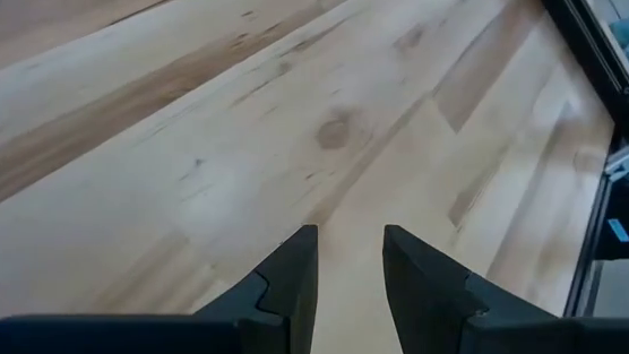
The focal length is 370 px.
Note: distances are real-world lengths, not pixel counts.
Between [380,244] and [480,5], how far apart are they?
29.0 cm

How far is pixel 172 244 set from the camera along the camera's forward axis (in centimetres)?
16.5

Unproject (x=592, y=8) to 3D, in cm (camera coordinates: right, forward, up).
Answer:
(37.8, 48.7, 22.9)

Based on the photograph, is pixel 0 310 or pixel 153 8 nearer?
pixel 0 310

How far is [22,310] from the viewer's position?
0.133 meters

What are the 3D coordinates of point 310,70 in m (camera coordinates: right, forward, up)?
(-0.002, 0.230, 0.067)

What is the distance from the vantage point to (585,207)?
382 millimetres

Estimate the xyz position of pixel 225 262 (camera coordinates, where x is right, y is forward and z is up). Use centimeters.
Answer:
(-4.2, 17.4, -4.1)

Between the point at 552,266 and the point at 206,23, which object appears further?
the point at 552,266

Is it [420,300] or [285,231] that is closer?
[420,300]

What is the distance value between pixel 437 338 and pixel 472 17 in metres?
0.366

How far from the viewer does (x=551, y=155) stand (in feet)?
1.217

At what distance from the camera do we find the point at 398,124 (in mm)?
260

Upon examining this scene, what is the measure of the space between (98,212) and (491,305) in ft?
0.497

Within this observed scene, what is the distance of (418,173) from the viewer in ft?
0.847

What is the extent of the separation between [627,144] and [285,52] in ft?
1.665

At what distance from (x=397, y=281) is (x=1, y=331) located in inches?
2.95

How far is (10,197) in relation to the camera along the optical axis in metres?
0.139

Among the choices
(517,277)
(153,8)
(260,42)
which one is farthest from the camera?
(517,277)

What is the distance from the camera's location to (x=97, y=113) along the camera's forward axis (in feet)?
0.531

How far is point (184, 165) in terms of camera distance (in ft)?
0.577

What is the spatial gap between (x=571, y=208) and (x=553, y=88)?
14.3 cm

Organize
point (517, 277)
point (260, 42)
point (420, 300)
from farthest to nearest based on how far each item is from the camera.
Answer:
point (517, 277), point (260, 42), point (420, 300)
